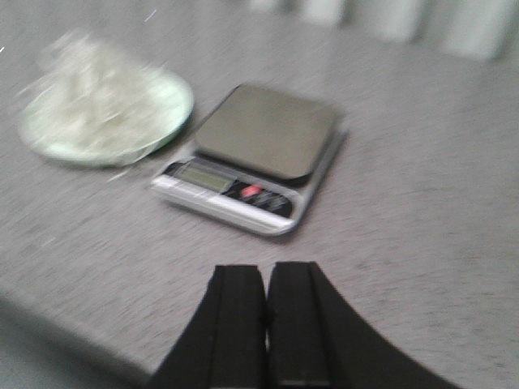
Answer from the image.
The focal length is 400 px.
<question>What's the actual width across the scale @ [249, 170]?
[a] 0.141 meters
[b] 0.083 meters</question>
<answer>a</answer>
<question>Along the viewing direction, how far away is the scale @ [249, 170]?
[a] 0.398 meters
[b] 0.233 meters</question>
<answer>a</answer>
